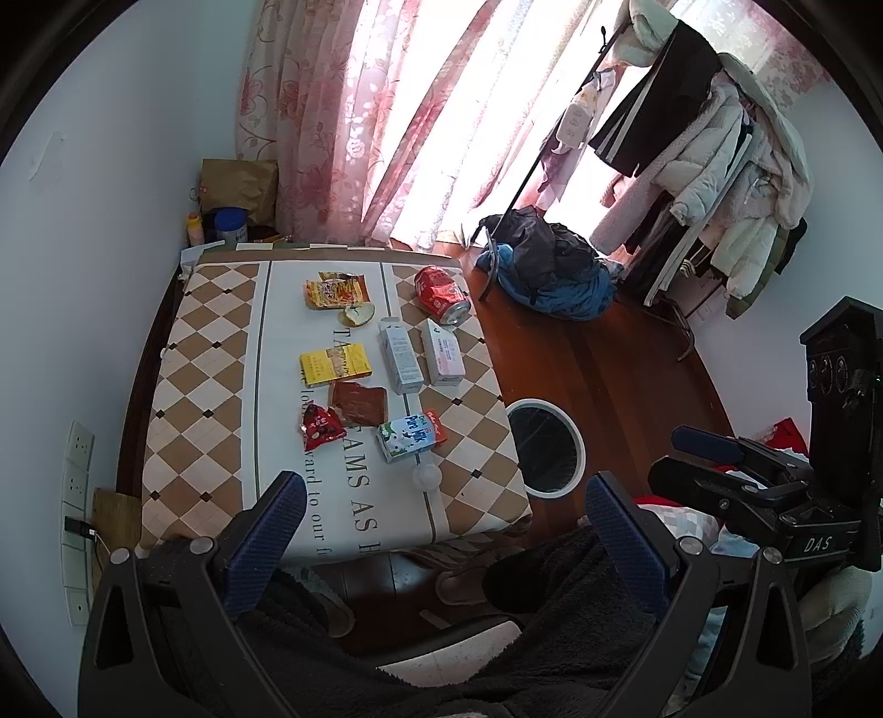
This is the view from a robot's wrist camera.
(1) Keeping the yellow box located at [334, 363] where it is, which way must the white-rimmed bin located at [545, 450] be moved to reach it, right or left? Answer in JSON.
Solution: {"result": "left"}
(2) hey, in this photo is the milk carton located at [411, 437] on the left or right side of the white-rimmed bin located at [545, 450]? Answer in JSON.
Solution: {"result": "left"}
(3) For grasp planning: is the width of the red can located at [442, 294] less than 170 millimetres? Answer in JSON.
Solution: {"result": true}
